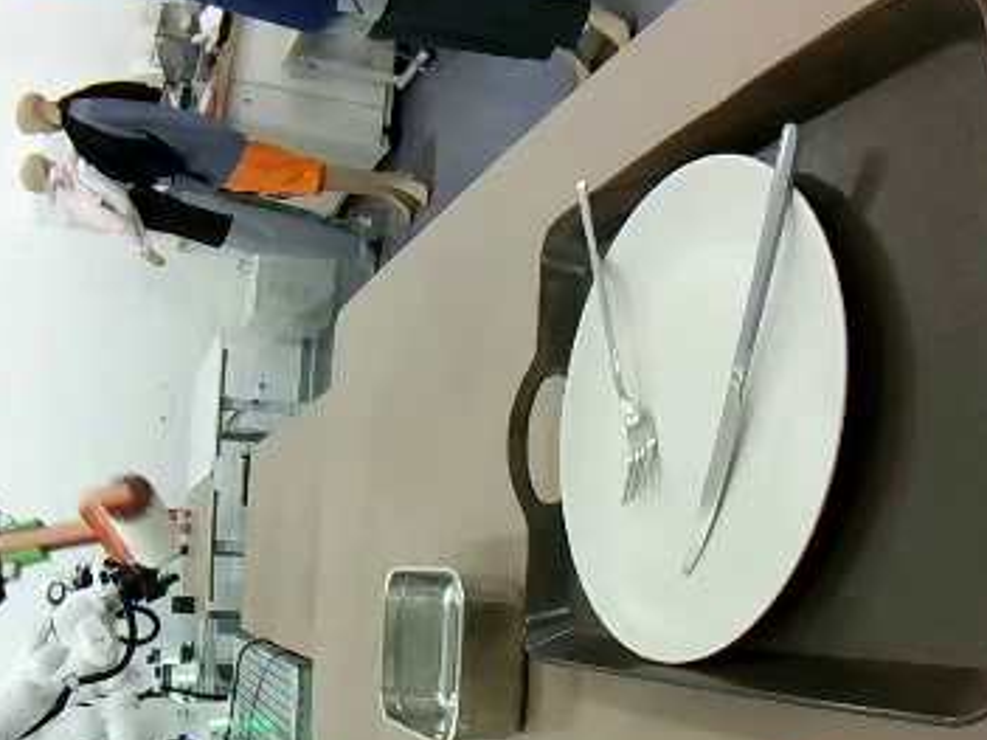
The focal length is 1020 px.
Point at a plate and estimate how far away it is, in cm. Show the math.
Location: (681, 260)
Edge pixels: (667, 662), (739, 155)
Apparent size = √((739 - 667)² + (662 - 155)²) = 512 px
True size ≈ 25.7 cm
Distance from the camera = focal length × true size / apparent size = 1020 × 25.7 / 512 = 51.2 cm
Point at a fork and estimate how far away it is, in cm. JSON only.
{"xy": [642, 437], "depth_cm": 55.7}
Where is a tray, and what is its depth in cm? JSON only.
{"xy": [906, 611], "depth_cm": 38.3}
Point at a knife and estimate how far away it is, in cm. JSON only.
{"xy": [743, 353], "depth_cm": 46.0}
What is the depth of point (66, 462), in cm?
528.7
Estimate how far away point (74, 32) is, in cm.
508.8
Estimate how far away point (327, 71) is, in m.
4.393
